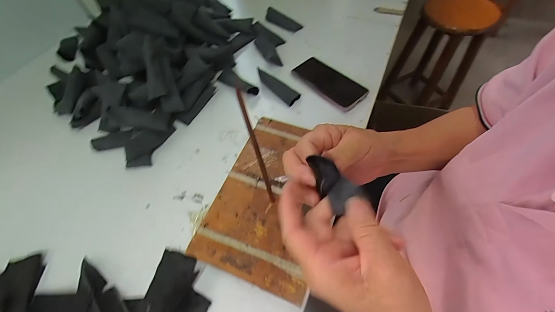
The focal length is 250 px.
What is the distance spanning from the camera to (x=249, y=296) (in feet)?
1.080

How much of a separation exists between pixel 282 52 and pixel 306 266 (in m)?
0.551

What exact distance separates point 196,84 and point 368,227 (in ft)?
1.454

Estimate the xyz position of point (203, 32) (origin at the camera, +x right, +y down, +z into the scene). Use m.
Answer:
(-0.164, -0.275, 0.549)

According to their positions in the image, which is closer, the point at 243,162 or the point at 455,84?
the point at 243,162

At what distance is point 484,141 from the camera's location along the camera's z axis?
0.258 metres

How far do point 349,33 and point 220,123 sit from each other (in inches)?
15.55

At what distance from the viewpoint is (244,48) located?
2.026ft

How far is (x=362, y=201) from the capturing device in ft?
0.605

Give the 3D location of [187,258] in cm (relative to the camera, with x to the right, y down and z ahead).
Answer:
(-12.9, 14.7, 35.6)

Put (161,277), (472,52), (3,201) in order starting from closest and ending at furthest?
1. (161,277)
2. (3,201)
3. (472,52)

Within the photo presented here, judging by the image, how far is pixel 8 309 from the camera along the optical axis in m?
0.332

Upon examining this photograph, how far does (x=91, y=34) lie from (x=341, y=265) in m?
0.706

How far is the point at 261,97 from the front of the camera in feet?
1.707

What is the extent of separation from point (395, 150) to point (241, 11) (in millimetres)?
904

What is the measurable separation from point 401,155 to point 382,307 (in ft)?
0.574

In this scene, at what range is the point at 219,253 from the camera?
35.4 cm

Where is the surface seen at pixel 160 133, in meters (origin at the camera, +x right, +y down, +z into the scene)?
(-0.214, -0.041, 0.453)

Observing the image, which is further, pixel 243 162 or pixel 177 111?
pixel 177 111

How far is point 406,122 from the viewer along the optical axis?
0.939 m

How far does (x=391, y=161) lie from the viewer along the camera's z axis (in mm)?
277

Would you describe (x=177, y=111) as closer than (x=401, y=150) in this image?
No

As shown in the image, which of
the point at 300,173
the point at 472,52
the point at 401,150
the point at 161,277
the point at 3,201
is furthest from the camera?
the point at 472,52
